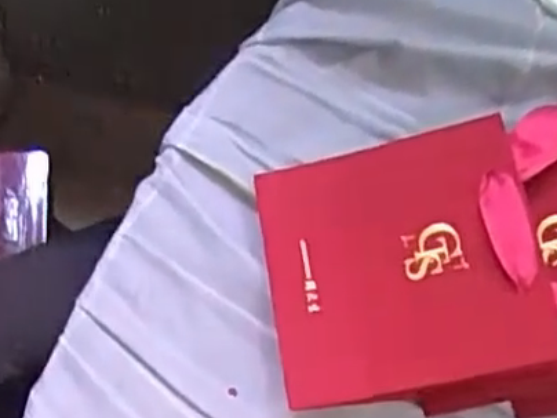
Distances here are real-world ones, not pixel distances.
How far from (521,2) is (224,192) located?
22.9cm

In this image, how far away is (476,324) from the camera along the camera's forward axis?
0.44 metres

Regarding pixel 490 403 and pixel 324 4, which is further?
pixel 324 4

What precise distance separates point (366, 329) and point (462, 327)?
1.93 inches

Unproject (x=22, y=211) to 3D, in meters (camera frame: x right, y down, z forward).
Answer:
(-0.268, 0.003, 0.875)

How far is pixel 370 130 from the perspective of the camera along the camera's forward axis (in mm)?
533

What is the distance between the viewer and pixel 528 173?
0.47 m

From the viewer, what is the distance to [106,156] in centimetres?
86.6

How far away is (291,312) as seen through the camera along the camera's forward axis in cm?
46.5

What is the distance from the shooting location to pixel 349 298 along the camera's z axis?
0.46 metres

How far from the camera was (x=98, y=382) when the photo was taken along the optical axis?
0.45 m

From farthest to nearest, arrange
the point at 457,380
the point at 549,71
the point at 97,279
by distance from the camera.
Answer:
1. the point at 549,71
2. the point at 97,279
3. the point at 457,380

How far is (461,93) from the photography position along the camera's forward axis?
0.53 meters

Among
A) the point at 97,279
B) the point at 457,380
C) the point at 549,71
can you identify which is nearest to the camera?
the point at 457,380

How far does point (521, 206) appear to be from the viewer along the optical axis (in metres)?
0.47

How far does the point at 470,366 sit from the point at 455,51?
0.20m

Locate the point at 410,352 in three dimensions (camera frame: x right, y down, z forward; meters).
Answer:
(0.067, 0.074, 0.442)

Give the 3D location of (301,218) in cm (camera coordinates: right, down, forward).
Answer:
(1.2, 0.6, 47.8)

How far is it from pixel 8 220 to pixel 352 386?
1.671 ft

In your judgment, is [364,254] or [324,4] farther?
[324,4]

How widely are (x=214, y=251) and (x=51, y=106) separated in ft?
1.27

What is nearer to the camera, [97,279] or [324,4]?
[97,279]

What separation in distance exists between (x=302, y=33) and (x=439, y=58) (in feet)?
0.28
